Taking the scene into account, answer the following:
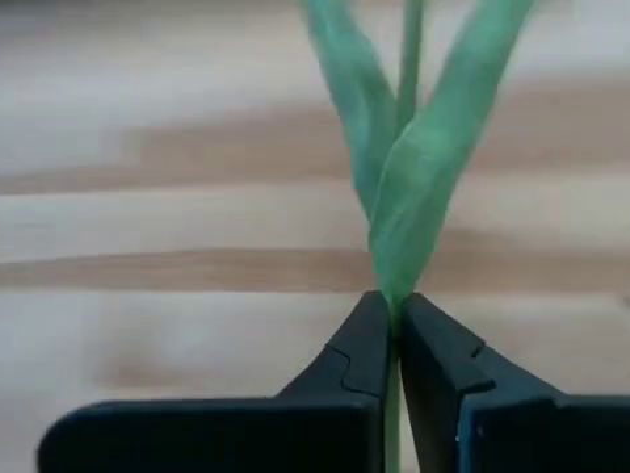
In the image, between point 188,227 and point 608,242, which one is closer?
point 608,242

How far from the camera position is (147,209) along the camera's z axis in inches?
7.27

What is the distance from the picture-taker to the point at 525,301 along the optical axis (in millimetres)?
140

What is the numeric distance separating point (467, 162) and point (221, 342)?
0.116 metres

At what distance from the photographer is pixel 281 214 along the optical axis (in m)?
0.167

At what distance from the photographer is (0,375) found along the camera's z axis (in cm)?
19.9

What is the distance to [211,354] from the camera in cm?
17.2

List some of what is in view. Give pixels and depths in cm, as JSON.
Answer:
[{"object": "green stem", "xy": [411, 38], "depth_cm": 15.8}]

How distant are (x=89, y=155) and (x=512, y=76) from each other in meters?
0.177

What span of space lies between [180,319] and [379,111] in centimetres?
11.4

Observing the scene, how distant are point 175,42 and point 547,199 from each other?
163 mm

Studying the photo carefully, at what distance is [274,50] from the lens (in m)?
0.174

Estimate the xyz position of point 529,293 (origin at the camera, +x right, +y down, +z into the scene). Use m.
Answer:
(0.074, 0.020, 0.139)

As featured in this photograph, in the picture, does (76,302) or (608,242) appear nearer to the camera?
(608,242)

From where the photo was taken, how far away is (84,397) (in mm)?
187

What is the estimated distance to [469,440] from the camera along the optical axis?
5.4cm

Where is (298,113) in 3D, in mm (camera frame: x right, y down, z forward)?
(-6, -48, 169)

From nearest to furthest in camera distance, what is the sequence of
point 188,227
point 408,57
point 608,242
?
point 608,242 → point 408,57 → point 188,227
